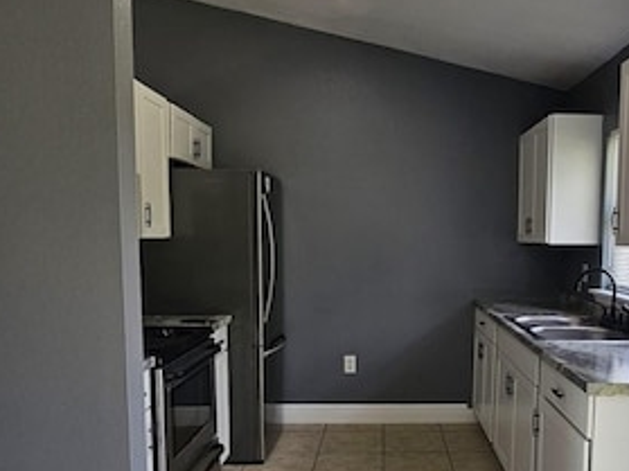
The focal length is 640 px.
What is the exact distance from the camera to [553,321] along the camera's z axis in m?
3.44

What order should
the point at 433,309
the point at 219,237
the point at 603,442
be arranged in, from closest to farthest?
the point at 603,442 < the point at 219,237 < the point at 433,309

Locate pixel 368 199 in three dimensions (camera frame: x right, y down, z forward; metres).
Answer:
(0.41, -0.24, 4.57)

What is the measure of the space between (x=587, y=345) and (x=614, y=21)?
1.59 metres

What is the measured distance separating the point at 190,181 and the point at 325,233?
3.61 feet

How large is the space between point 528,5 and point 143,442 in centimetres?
261

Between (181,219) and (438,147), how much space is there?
1.83 metres

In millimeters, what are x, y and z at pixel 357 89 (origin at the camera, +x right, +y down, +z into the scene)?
(329, -995, 4572)

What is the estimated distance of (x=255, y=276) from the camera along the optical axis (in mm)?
3829

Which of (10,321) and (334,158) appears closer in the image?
(10,321)

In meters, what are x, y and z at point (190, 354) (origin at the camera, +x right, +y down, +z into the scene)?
(-0.51, 0.53, 2.87)

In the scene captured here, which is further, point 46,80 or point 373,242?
point 373,242

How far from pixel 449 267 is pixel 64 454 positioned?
3.03 metres

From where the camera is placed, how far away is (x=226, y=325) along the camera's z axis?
3780 mm

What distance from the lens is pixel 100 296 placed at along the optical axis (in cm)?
207

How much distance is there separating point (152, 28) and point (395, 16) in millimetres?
1733

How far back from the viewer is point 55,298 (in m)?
2.09

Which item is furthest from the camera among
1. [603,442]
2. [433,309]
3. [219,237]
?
[433,309]

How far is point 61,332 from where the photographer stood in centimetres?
209

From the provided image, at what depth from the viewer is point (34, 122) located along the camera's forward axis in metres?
2.09

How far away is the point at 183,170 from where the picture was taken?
12.7ft

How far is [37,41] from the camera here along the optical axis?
6.85 ft

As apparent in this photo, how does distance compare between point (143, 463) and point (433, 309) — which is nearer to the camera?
point (143, 463)
